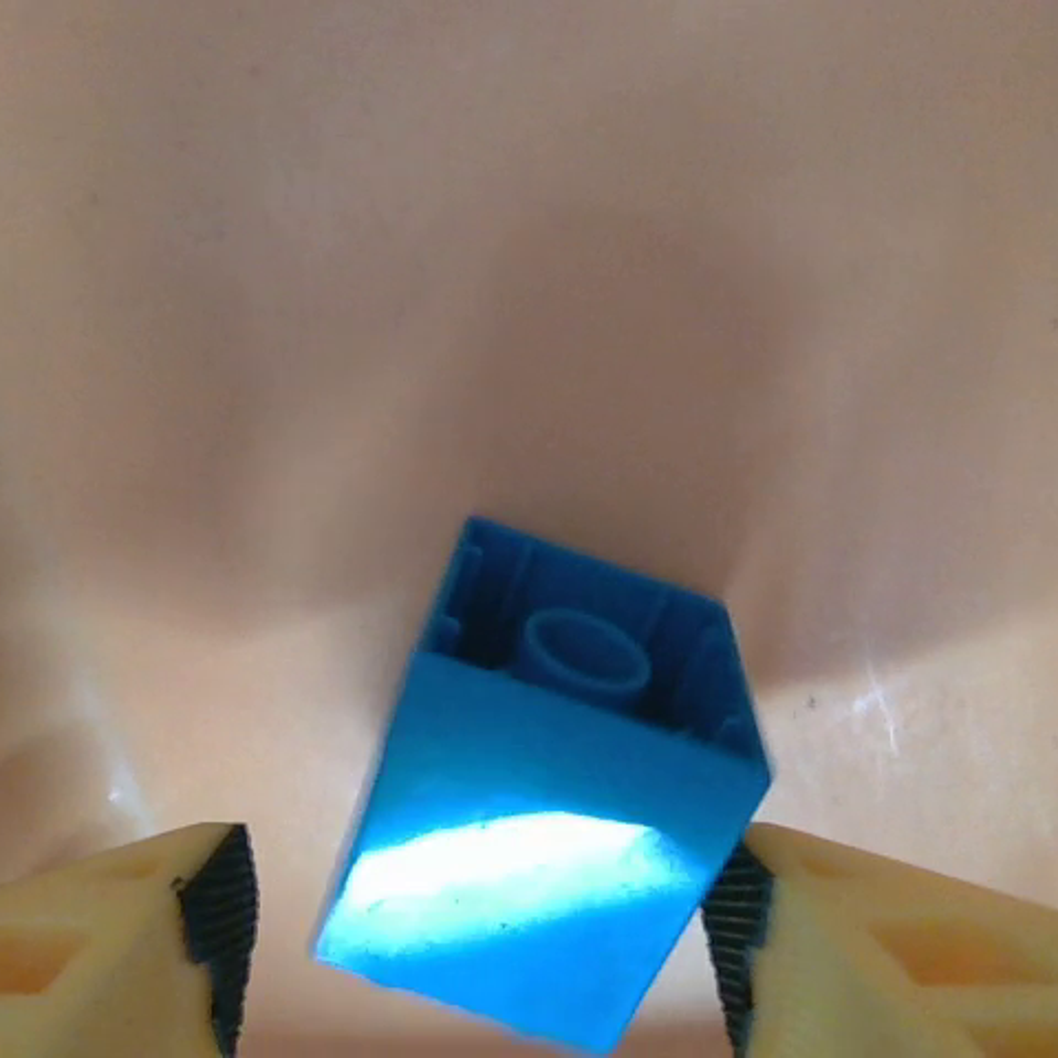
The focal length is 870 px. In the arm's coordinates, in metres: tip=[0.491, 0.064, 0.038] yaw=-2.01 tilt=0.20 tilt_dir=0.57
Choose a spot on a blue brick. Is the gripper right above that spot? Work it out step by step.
Blue brick: at (571, 781)
Spot straight below the gripper: (482, 865)
Gap right in the picture: about 0.010 m
Gap up in the picture: about 0.020 m
Picture right, in the arm's axes = (cos(yaw), sin(yaw)) = (cos(-2.01), sin(-2.01)) = (-0.425, -0.905)
Picture up, in the arm's axes = (-sin(yaw), cos(yaw)) = (0.905, -0.425)
Move = gap right * picture right + gap up * picture up = 0.010 * (-0.425, -0.905) + 0.020 * (0.905, -0.425) = (0.014, -0.018) m
Goal = tip + move = (0.491, 0.064) + (0.014, -0.018) = (0.505, 0.046) m
Length of the move = sqrt(0.014^2 + (-0.018)^2) = 0.023 m
Lined up (within 0.02 m)? 0.023 >= 0.02, so no
